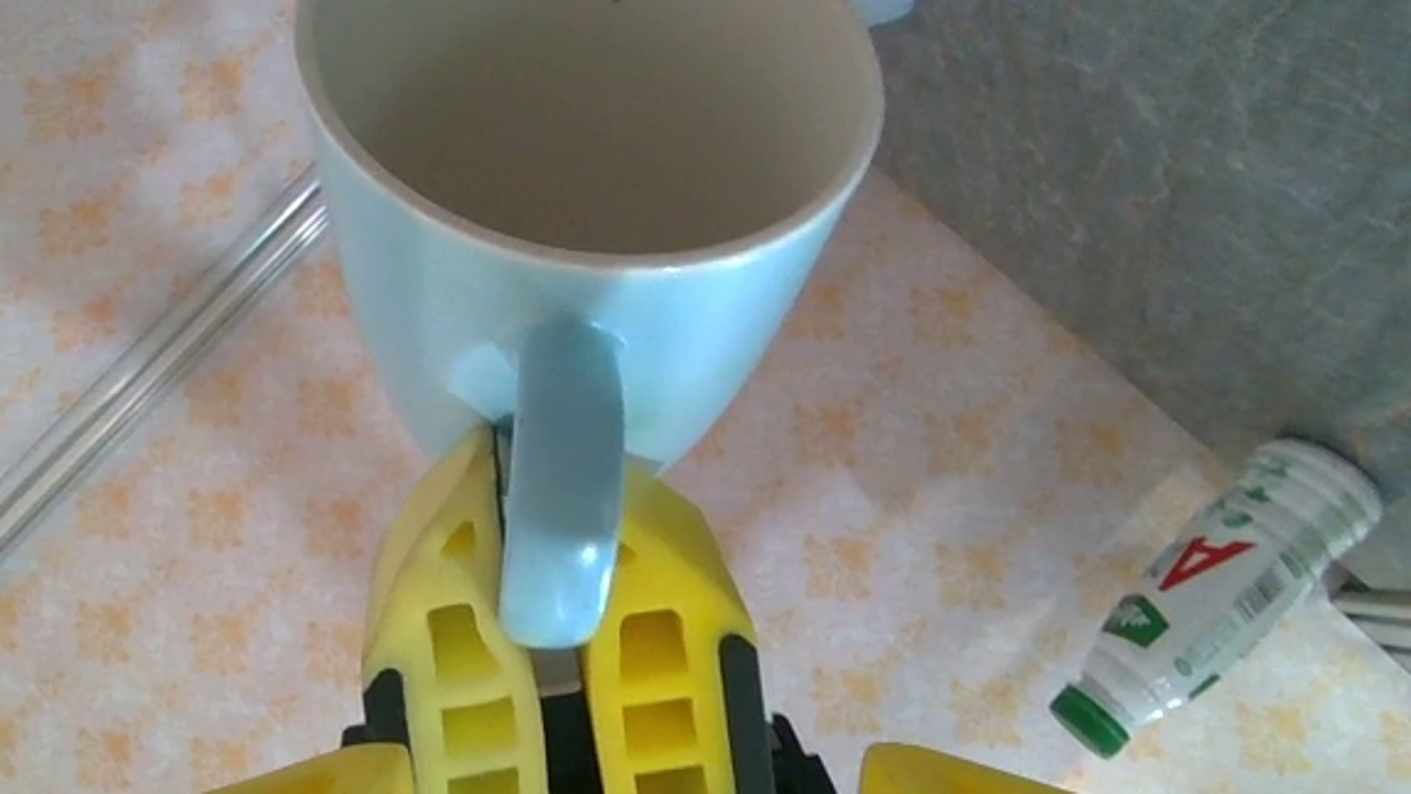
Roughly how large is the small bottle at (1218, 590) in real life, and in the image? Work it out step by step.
True span: about 20.1 cm
Edge pixels: (1078, 738), (1342, 460)
Apparent span = sqrt((1342 - 1078)^2 + (738 - 460)^2) = 383 px
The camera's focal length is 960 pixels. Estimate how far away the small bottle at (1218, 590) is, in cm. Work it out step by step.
Distance from the camera = focal length * true span / apparent span = 960 * 20.1 / 383 = 50.4 cm
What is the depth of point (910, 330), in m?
0.703
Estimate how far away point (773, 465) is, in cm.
69.9
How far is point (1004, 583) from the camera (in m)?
0.673
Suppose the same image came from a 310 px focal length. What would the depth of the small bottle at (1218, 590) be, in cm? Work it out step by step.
Distance from the camera = focal length * true span / apparent span = 310 * 20.1 / 383 = 16.3 cm
